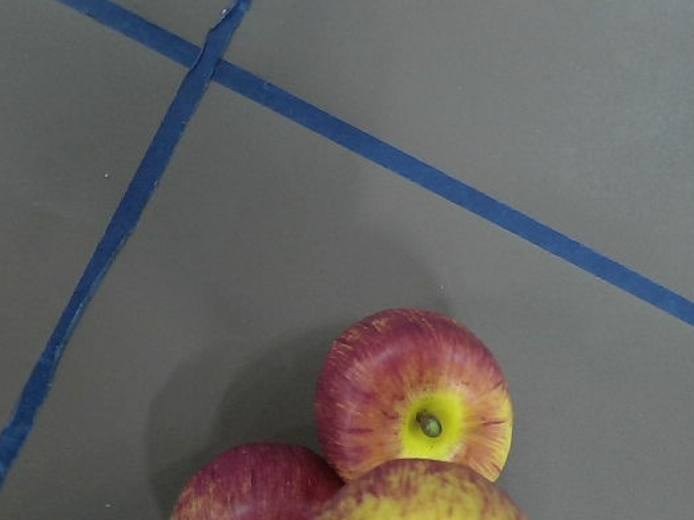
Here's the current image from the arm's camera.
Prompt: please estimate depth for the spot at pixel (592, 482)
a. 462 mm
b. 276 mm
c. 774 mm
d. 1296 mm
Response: b.

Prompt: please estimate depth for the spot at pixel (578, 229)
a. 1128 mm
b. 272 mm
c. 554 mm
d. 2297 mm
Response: b.

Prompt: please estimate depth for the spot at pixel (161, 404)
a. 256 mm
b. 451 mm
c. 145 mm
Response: a.

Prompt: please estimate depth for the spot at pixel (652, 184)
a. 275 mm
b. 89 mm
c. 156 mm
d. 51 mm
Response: a.

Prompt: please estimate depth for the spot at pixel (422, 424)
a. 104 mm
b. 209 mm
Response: b.

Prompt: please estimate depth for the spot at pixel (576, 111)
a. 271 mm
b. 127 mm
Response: a.

